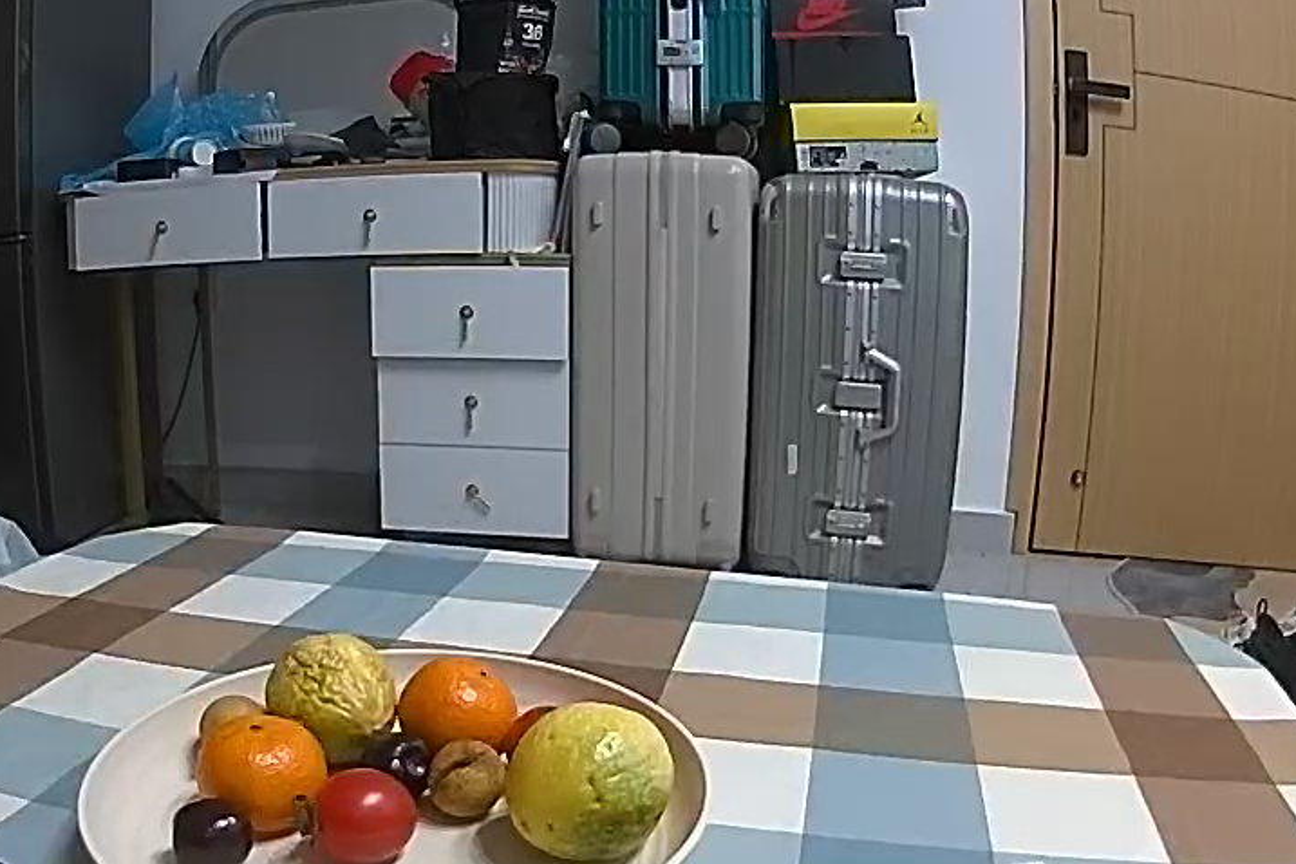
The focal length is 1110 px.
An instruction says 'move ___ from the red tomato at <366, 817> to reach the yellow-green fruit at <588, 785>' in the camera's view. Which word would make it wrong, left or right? Left
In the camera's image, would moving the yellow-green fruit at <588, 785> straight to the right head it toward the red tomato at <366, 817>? No
